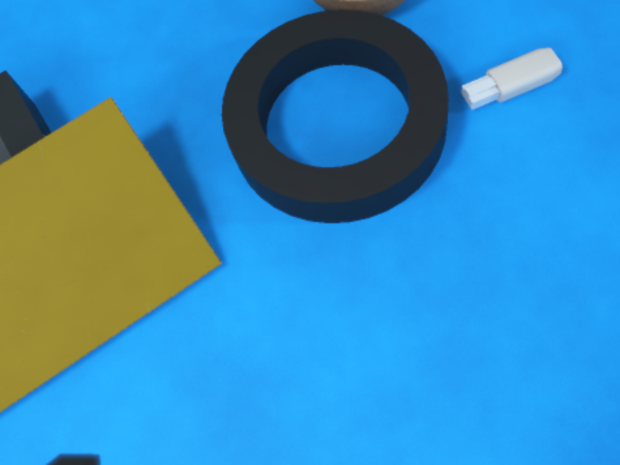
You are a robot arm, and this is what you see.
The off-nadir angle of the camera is 24 deg.
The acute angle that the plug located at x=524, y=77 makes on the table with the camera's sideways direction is 22 deg.
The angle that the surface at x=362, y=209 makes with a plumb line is 0 deg.
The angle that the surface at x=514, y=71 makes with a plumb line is 90 deg.
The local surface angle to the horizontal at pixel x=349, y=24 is 0 deg.
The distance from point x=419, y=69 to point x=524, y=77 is 5.3 centimeters.
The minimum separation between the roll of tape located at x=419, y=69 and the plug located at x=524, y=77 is 1.0 centimeters.
